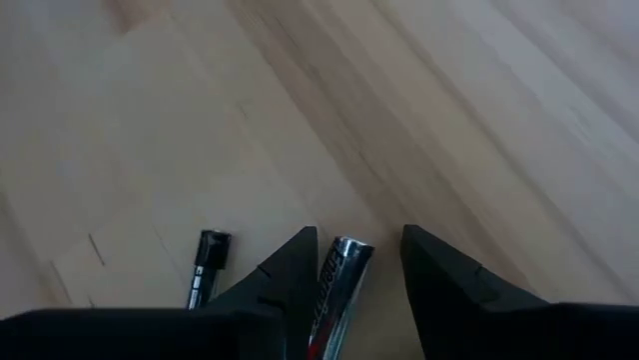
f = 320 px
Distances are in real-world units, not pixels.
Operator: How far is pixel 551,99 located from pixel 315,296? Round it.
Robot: 4 inches
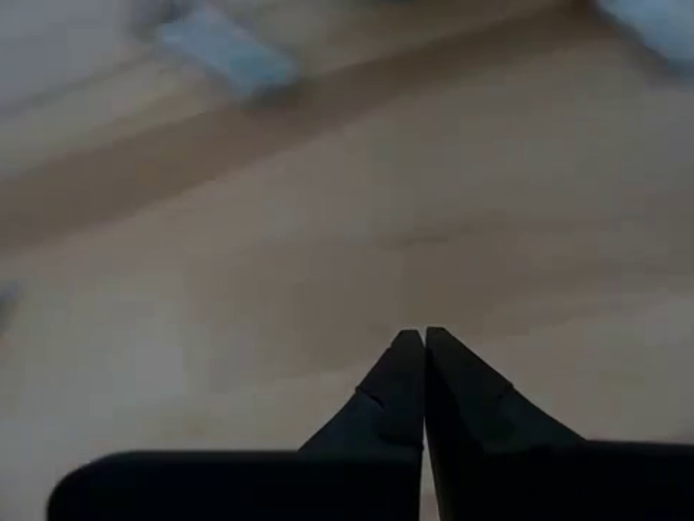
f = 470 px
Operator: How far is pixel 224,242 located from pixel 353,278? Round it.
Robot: 2 inches
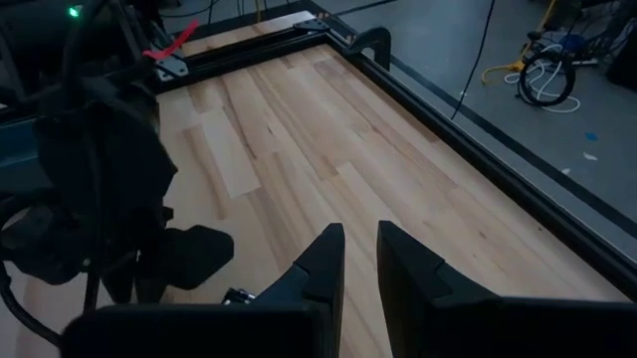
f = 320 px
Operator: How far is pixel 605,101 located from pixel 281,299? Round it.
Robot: 93 inches
